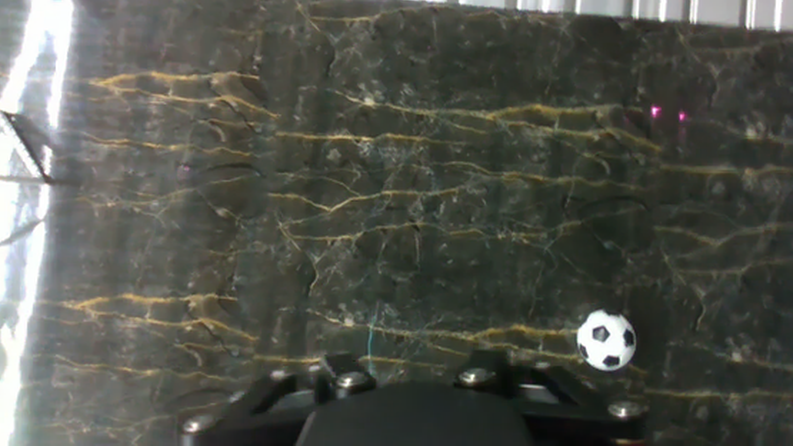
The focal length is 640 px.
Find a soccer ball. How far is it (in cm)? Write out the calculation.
Position in the image: (607, 340)
Edge pixels: (577, 340), (635, 340)
Apparent span = 635 - 577 = 58 px
True span ≈ 3.4 cm
Depth = focal length × true span / apparent span = 640 × 3.4 / 58 = 37.5 cm
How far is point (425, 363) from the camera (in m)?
0.427
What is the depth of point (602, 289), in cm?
43.2
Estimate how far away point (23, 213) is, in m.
0.424
